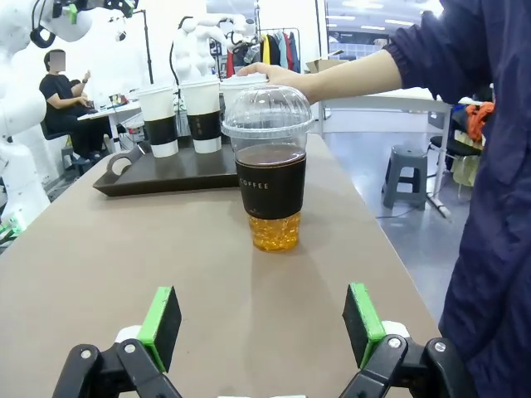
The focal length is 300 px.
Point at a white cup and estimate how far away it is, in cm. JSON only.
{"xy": [200, 93], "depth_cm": 57.9}
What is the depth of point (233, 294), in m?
0.284
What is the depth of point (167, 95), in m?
0.601
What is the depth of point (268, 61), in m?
3.648
